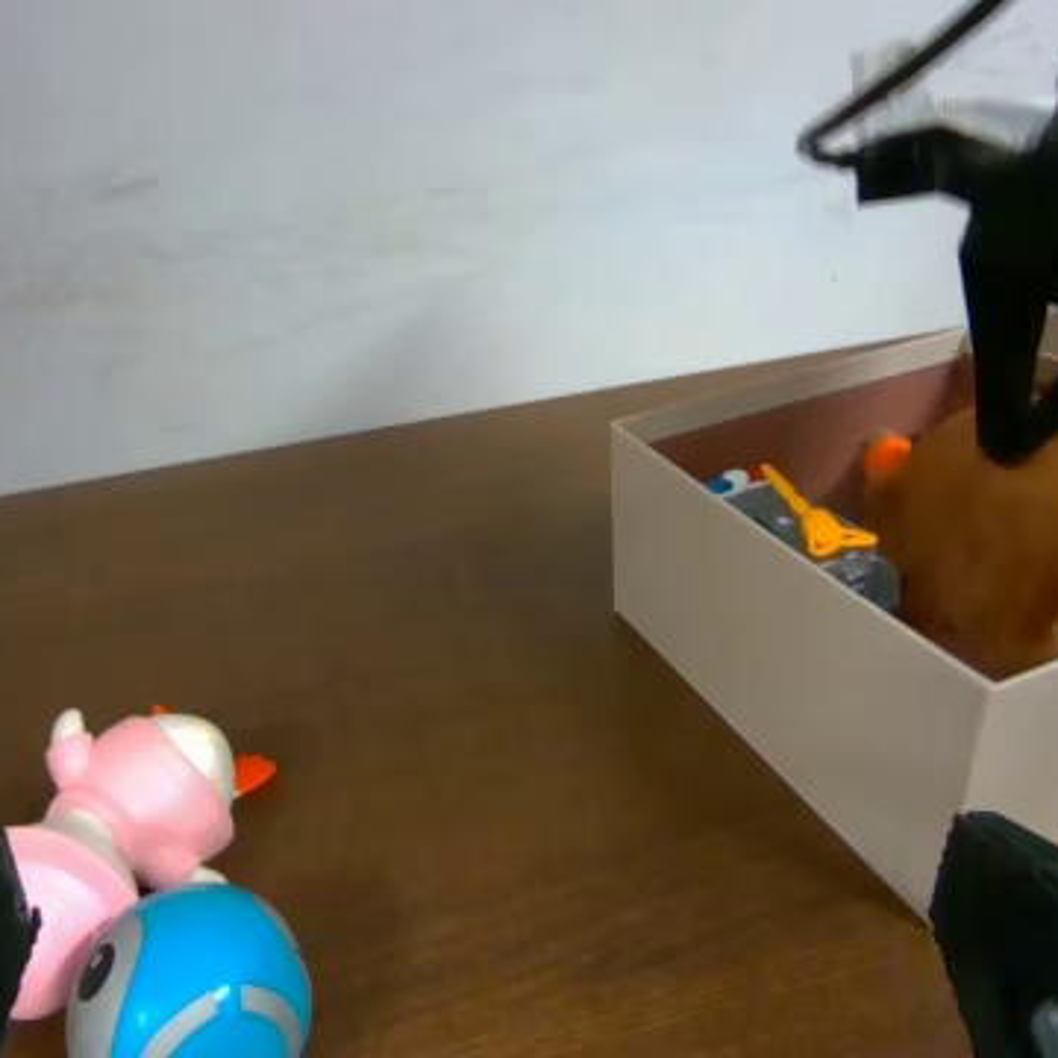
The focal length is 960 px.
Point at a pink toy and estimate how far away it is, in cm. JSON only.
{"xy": [139, 821], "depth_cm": 29.8}
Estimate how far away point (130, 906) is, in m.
0.27
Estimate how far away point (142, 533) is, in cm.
54.0
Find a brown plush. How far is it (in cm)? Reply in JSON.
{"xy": [1027, 545], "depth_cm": 34.0}
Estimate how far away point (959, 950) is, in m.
0.09
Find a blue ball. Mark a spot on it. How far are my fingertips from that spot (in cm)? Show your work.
Where the fingertips would meet: pixel (480, 869), depth ~ 9.5 cm
Blue ball: pixel (189, 983), depth ~ 22.1 cm
Ahead = object depth - fingertip depth = 22.1 - 9.5 = 12.6 cm
Right of the fingertips ~ -6.9 cm
Down from the fingertips ~ 7.1 cm
Total distance = sqrt(ahead**2 + right**2 + down**2) = sqrt(12.6**2 + (-6.9)**2 + 7.1**2) = 16.0 cm
